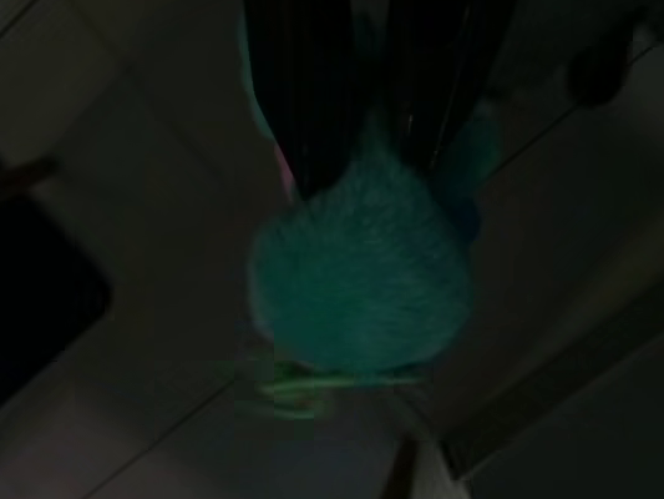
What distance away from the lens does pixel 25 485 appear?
782mm

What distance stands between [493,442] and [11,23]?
0.825 metres

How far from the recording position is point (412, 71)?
0.077m

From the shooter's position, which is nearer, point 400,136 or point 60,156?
point 400,136

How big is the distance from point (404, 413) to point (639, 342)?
1.049 ft

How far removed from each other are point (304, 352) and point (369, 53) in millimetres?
60

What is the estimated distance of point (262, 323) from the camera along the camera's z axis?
10.8 cm

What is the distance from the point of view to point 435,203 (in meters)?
0.088

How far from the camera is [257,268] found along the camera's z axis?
0.106 metres

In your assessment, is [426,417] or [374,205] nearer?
[374,205]

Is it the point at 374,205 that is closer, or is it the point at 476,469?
the point at 374,205

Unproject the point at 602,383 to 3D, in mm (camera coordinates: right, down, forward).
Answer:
(327, 162, 600)

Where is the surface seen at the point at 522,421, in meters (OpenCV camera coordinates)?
(0.244, 0.220, 0.632)

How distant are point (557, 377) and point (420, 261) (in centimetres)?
66.1

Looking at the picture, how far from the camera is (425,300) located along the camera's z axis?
91 mm

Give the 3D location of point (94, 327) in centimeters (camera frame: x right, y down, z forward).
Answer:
(-35.9, 11.8, 72.8)

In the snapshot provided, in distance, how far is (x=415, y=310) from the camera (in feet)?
0.301

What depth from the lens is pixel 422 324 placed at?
0.095m

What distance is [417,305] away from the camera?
3.59 inches

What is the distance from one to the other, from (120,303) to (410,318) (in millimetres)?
715
